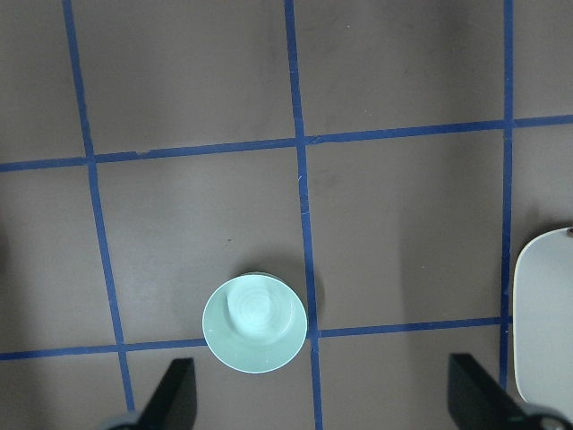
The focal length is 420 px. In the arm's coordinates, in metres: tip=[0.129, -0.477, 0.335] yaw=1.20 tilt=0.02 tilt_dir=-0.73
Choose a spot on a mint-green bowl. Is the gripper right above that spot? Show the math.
Mint-green bowl: pixel (253, 315)
Going straight down, the gripper lands at: (302, 231)
Gap right in the image ≈ -0.061 m
Gap up in the image ≈ -0.104 m
Image right, in the arm's axes = (cos(yaw), sin(yaw)) = (cos(1.20), sin(1.20)) = (0.362, 0.932)
Image up, in the arm's axes = (-sin(yaw), cos(yaw)) = (-0.932, 0.362)
Move = gap right × image right + gap up × image up = -0.061 × (0.362, 0.932) + (-0.104) × (-0.932, 0.362) = (0.075, -0.095) m
New position = tip + move = (0.129, -0.477) + (0.075, -0.095) = (0.204, -0.572) m
Length of the move = √(0.075² + (-0.095)²) = 0.121 m
Lined up (within 0.02 m)? 0.121 ≥ 0.02, so no
